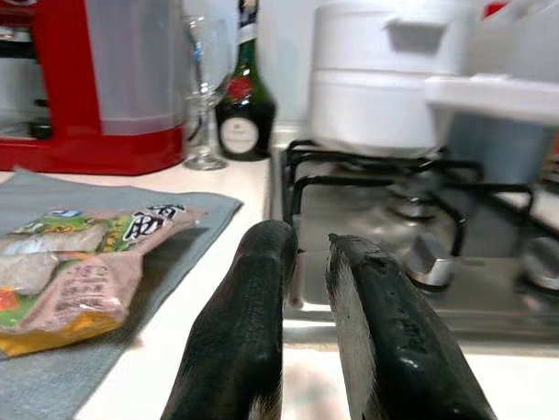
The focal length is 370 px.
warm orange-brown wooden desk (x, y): No warm orange-brown wooden desk visible
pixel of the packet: (68, 278)
